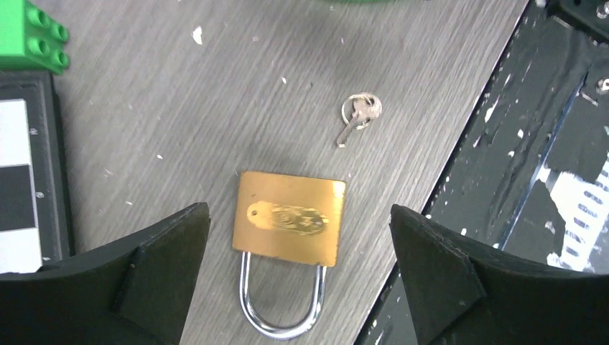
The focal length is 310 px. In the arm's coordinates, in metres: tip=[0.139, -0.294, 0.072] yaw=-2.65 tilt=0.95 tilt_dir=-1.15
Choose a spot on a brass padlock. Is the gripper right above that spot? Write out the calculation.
Brass padlock: pixel (288, 215)
Going straight down, the gripper lands at: (292, 208)
Gap right in the picture: about -0.002 m
Gap up in the picture: about -0.004 m
Picture right, in the arm's axes = (cos(yaw), sin(yaw)) = (cos(-2.65), sin(-2.65)) = (-0.882, -0.472)
Picture up, in the arm's axes = (-sin(yaw), cos(yaw)) = (0.472, -0.882)
Move = gap right * picture right + gap up * picture up = -0.002 * (-0.882, -0.472) + (-0.004) * (0.472, -0.882) = (0.000, 0.004) m
Goal = tip + move = (0.139, -0.294) + (0.000, 0.004) = (0.139, -0.290) m
Distance to move = sqrt(0.000^2 + 0.004^2) = 0.004 m
Lined up (within 0.02 m)? 0.004 < 0.02, so yes
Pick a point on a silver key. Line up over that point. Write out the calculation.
Silver key: pixel (366, 103)
Going straight down, the gripper lands at: (292, 208)
Gap right in the picture: about 0.052 m
Gap up in the picture: about 0.071 m
Picture right, in the arm's axes = (cos(yaw), sin(yaw)) = (cos(-2.65), sin(-2.65)) = (-0.882, -0.472)
Picture up, in the arm's axes = (-sin(yaw), cos(yaw)) = (0.472, -0.882)
Move = gap right * picture right + gap up * picture up = 0.052 * (-0.882, -0.472) + 0.071 * (0.472, -0.882) = (-0.012, -0.087) m
Goal = tip + move = (0.139, -0.294) + (-0.012, -0.087) = (0.127, -0.381) m
Distance to move = sqrt((-0.012)^2 + (-0.087)^2) = 0.088 m
Lined up to begin with (within 0.02 m)? 0.088 >= 0.02, so no
